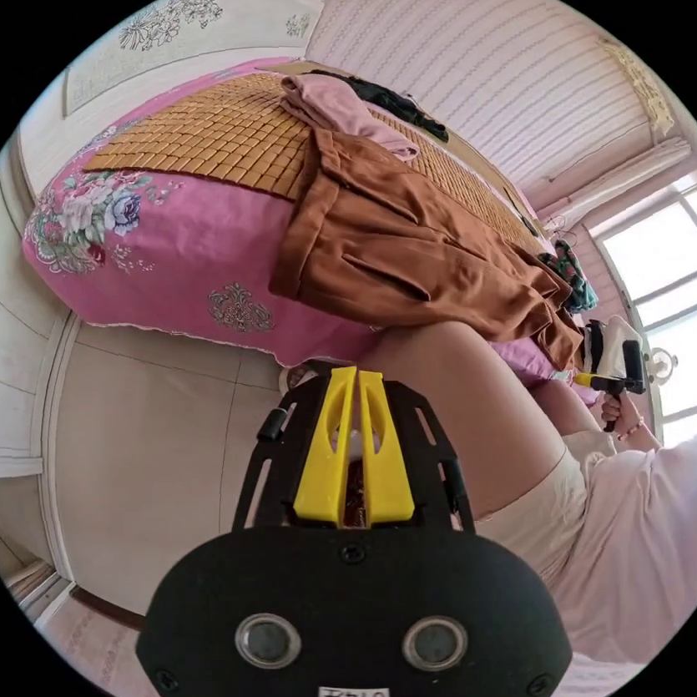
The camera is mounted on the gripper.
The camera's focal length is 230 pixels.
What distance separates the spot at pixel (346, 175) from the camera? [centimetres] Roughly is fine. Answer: roughly 32 cm
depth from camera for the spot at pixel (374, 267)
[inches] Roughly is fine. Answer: roughly 11 in
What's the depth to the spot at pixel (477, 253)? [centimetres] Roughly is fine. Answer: roughly 41 cm
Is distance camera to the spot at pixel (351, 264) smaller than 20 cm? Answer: nope
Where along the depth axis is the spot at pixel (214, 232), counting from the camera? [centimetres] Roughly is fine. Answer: roughly 25 cm
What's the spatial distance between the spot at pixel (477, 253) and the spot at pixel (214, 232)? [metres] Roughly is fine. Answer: roughly 0.46 m
